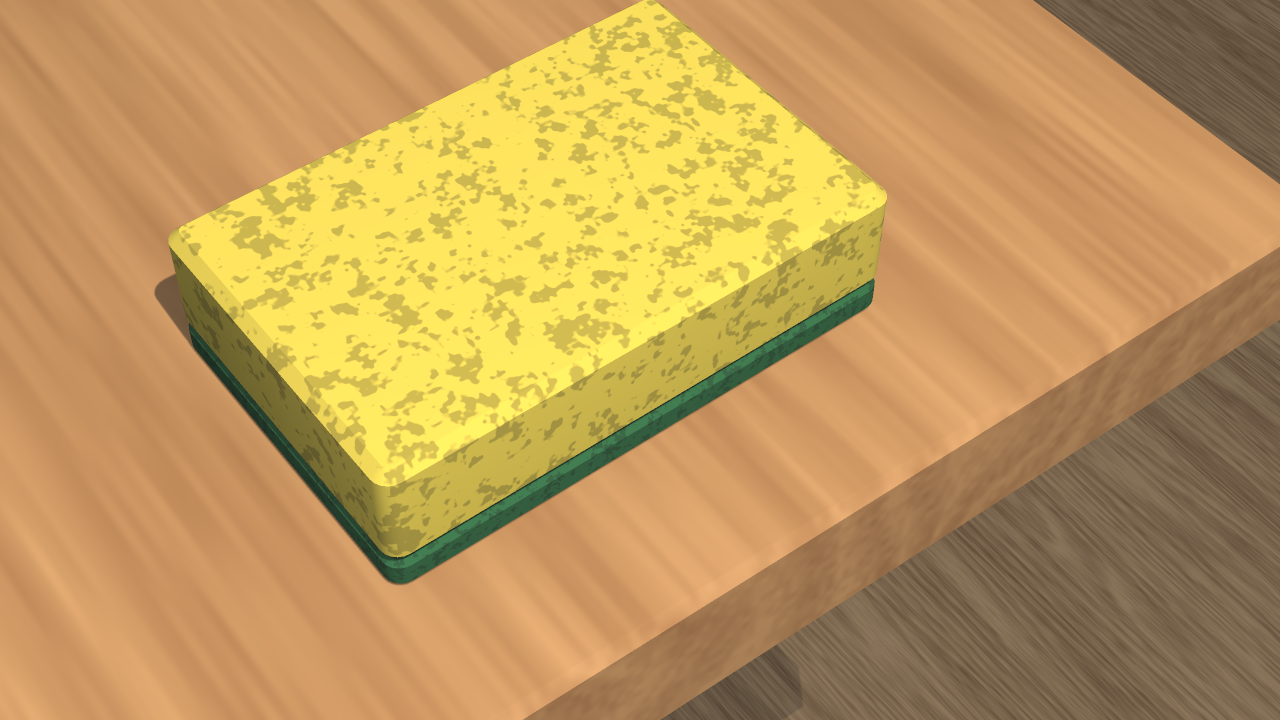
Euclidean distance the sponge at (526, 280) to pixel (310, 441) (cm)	4
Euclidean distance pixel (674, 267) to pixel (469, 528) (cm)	5
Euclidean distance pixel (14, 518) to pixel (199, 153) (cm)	9
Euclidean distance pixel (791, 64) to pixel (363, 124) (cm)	8
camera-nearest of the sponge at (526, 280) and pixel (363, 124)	sponge at (526, 280)
